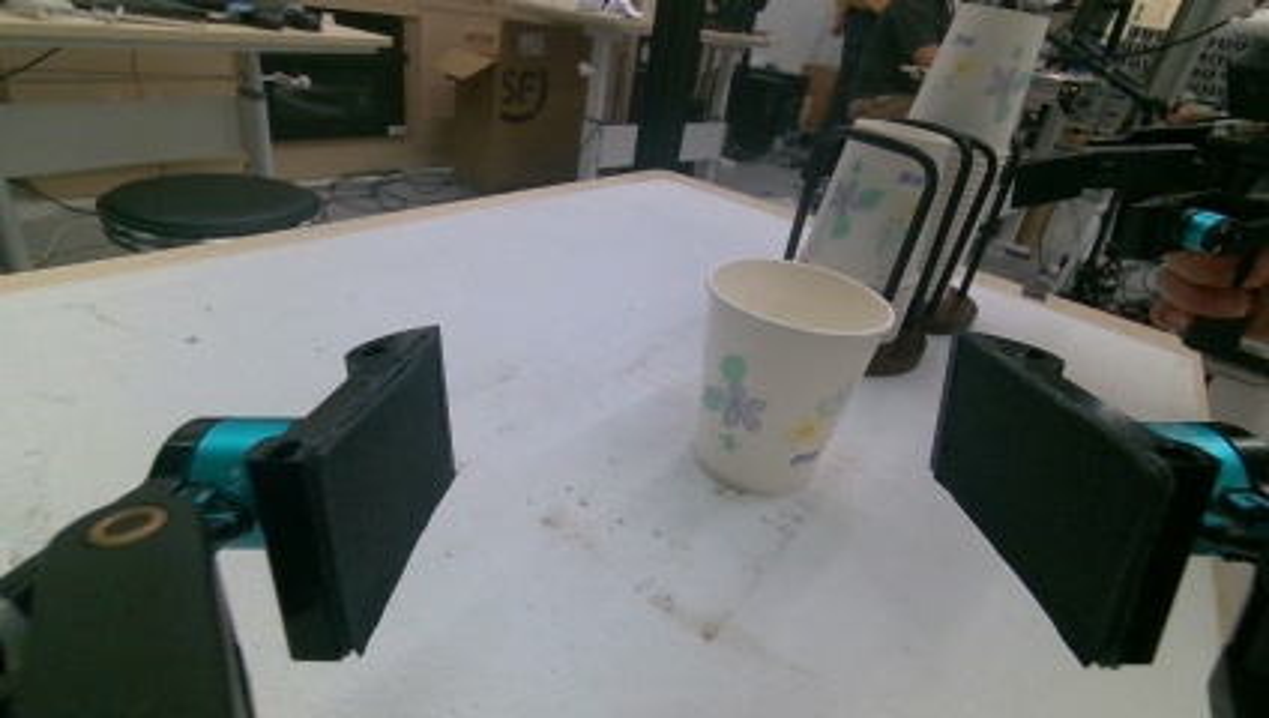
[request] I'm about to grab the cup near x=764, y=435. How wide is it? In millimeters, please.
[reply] 57 millimeters.
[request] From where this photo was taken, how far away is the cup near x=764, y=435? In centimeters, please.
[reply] 25.6 centimeters.
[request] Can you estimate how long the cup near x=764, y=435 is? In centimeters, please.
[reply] 9.8 centimeters.
